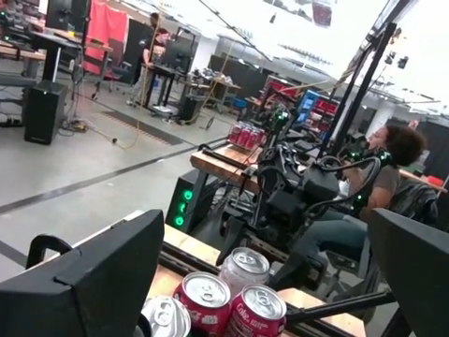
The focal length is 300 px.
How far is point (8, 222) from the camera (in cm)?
195.7
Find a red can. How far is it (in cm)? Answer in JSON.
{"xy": [259, 308], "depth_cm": 33.5}
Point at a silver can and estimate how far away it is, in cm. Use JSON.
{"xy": [244, 268], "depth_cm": 40.3}
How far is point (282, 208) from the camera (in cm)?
46.0
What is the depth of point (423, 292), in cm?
8.0
